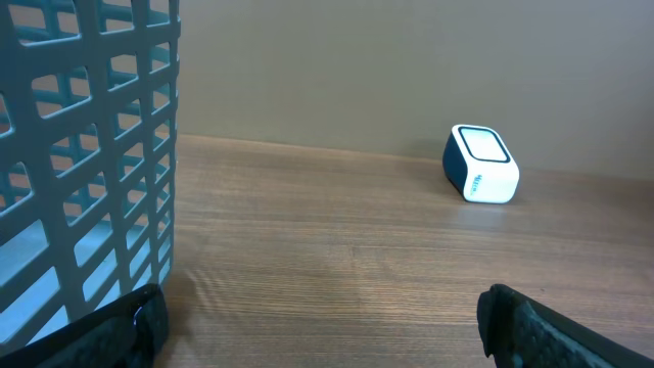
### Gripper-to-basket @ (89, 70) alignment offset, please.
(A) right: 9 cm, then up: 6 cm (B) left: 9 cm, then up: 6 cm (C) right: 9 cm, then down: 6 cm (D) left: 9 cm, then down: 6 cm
B

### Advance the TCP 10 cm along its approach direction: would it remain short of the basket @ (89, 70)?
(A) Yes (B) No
B

